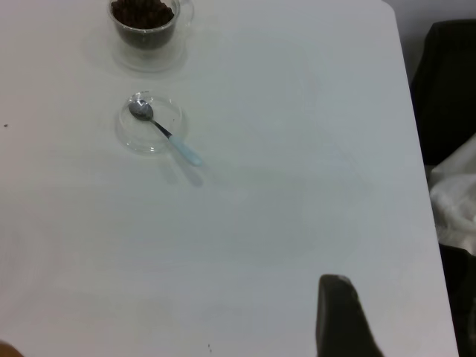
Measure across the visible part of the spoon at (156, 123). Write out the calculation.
Physical size ≈ 11.5 cm
Edge pixels: (132, 103), (201, 160)
Size in pixels = √((201 - 132)² + (160 - 103)²) = 89 px
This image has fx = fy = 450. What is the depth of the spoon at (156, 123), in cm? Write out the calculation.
Depth = focal length × physical size / size in pixels = 450 × 11.5 / 89 = 58.1 cm
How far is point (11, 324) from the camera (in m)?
0.426
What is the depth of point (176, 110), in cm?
57.7
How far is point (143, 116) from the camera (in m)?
0.559
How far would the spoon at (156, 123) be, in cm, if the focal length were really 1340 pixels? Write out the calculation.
Depth = focal length × physical size / size in pixels = 1340 × 11.5 / 89 = 173.1 cm
